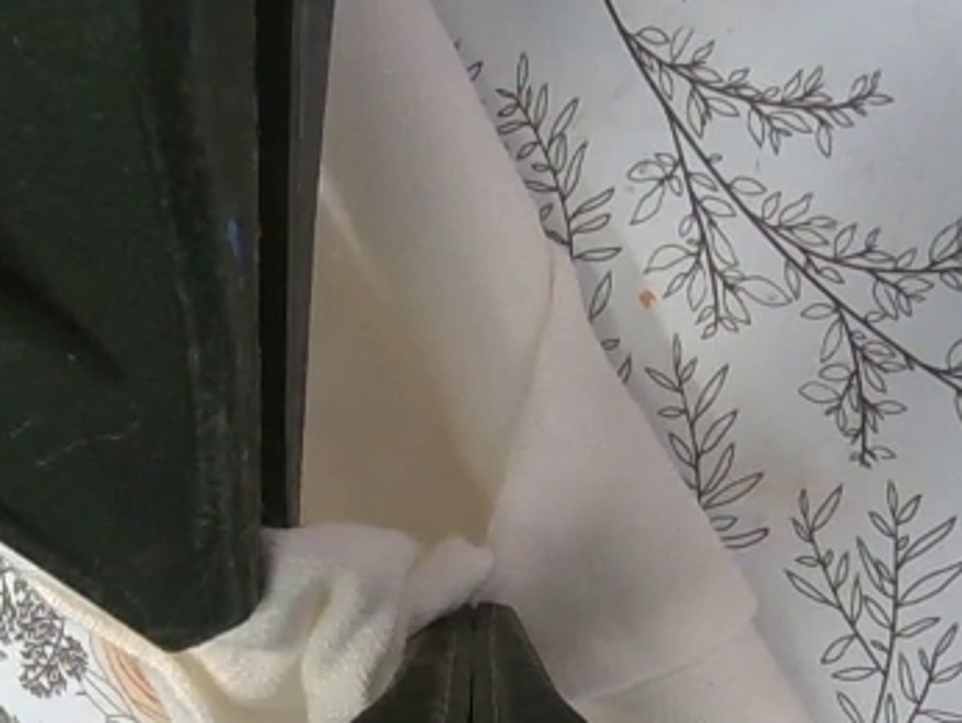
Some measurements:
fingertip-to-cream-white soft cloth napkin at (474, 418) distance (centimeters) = 3
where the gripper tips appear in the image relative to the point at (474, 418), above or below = below
